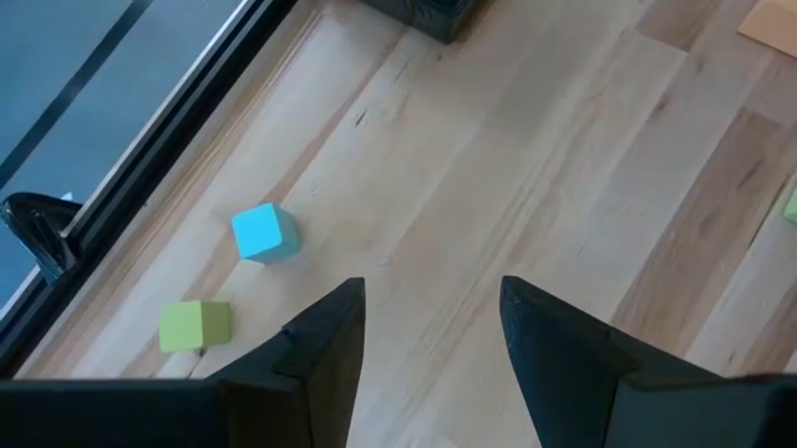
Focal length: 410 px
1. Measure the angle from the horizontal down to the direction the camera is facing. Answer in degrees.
Approximately 75°.
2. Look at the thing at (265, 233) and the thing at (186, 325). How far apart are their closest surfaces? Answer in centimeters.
Approximately 3.6 cm.
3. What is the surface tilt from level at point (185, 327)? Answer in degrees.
Approximately 1°.
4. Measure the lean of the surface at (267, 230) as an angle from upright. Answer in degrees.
Approximately 87°.
